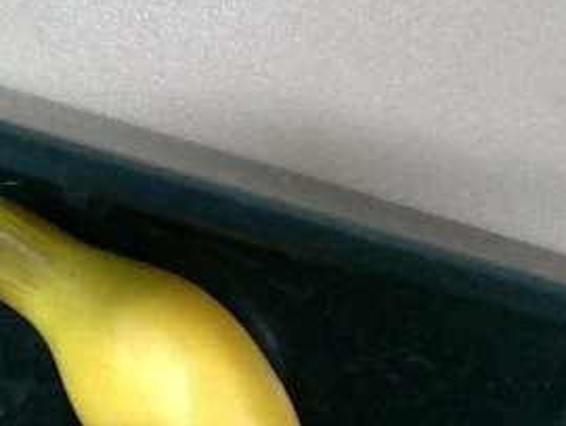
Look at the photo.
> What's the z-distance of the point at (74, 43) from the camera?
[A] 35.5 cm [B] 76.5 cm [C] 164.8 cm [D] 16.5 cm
D
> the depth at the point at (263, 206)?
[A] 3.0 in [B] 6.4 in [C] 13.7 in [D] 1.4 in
B
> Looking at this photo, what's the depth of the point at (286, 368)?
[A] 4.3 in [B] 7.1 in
B
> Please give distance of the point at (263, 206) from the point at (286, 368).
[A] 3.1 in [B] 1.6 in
B
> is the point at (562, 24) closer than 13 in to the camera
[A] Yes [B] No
A
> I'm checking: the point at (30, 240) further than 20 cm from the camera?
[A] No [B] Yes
A
